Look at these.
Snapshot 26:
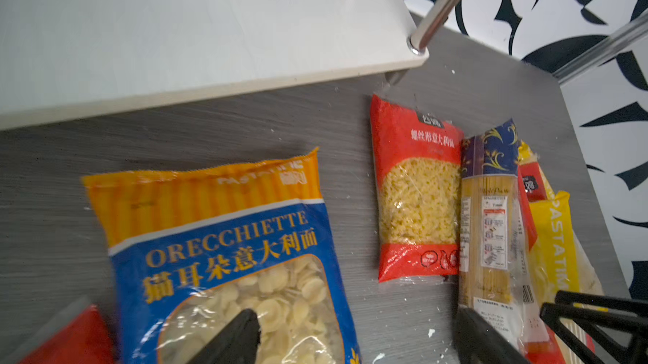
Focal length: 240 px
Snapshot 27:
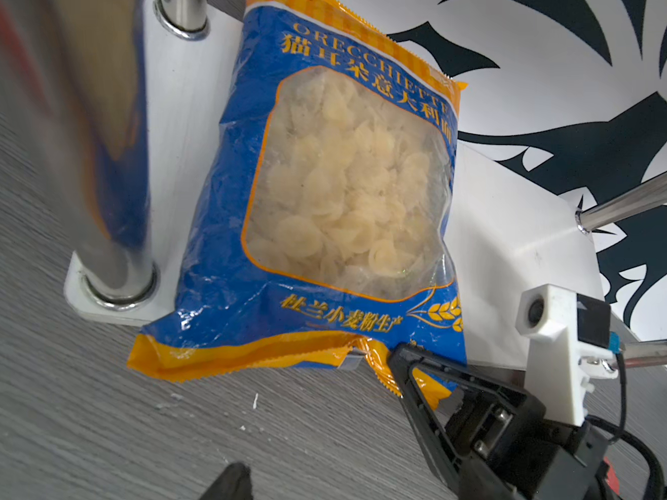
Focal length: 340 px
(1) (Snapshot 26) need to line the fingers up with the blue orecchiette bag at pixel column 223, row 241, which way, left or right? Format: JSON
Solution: {"estimate": "left"}
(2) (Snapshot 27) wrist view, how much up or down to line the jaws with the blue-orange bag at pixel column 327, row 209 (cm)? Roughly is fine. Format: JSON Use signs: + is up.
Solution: {"up_cm": 4}
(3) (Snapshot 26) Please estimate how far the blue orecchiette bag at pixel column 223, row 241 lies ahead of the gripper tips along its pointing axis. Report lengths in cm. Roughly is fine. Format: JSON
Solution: {"estimate_cm": 9}
